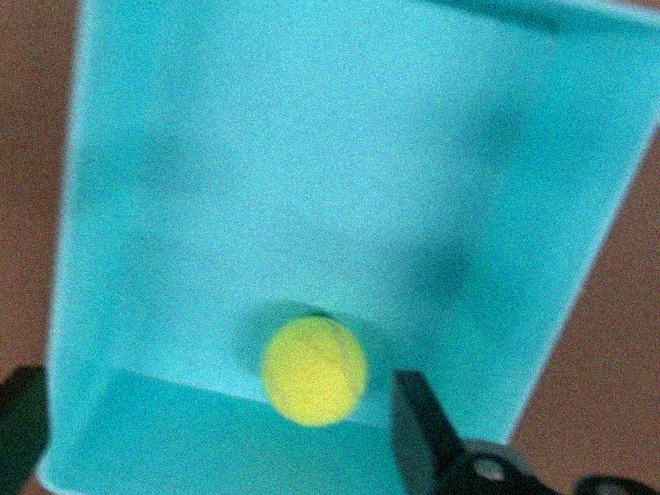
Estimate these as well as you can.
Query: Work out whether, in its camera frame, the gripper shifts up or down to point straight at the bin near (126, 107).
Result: Up
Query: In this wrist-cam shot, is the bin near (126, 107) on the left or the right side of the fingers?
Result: Left
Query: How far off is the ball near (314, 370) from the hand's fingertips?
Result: 7.1 in
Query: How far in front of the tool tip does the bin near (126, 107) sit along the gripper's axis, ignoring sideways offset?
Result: 6.3 in
